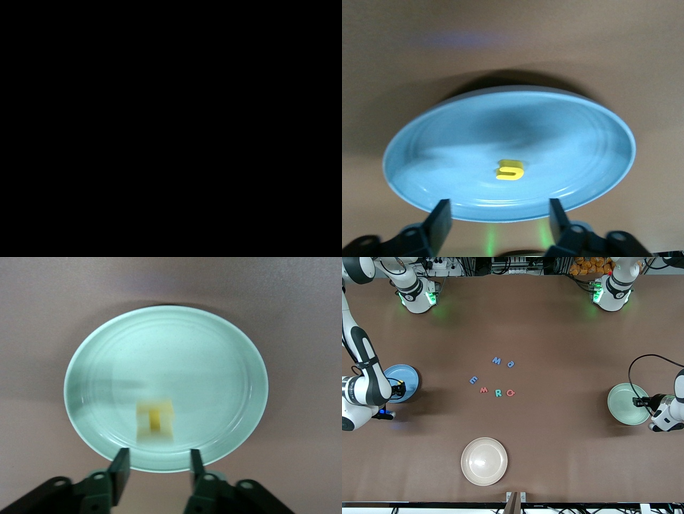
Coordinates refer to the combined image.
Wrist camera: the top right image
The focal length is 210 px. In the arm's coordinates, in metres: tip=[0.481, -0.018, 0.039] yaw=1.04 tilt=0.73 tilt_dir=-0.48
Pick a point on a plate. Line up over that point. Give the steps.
Plate: pixel (556, 134)
Going straight down, the gripper lands at: (500, 169)
Offset right in the image ≈ 0.047 m
Offset up in the image ≈ 0.037 m
Image right, in the arm's axes = (cos(yaw), sin(yaw)) = (cos(1.04), sin(1.04)) = (0.506, 0.862)
Image up, in the arm's axes = (-sin(yaw), cos(yaw)) = (-0.862, 0.506)
Move = offset right × image right + offset up × image up = 0.047 × (0.506, 0.862) + 0.037 × (-0.862, 0.506) = (-0.008, 0.059) m
Goal = tip + move = (0.481, -0.018) + (-0.008, 0.059) = (0.473, 0.041) m
Length of the move = √((-0.008)² + 0.059²) = 0.060 m
Lined up before the move (within 0.02 m)? 0.060 ≥ 0.02, so no
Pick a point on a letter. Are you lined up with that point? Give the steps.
Letter: pixel (510, 170)
Going straight down, the gripper lands at: (500, 169)
Offset right in the image ≈ 0.009 m
Offset up in the image ≈ -0.002 m
Image right, in the arm's axes = (cos(yaw), sin(yaw)) = (cos(1.04), sin(1.04)) = (0.506, 0.862)
Image up, in the arm's axes = (-sin(yaw), cos(yaw)) = (-0.862, 0.506)
Move = offset right × image right + offset up × image up = 0.009 × (0.506, 0.862) + (-0.002) × (-0.862, 0.506) = (0.006, 0.007) m
Goal = tip + move = (0.481, -0.018) + (0.006, 0.007) = (0.487, -0.011) m
Length of the move = √(0.006² + 0.007²) = 0.009 m
Lined up (within 0.02 m)? 0.009 < 0.02, so yes
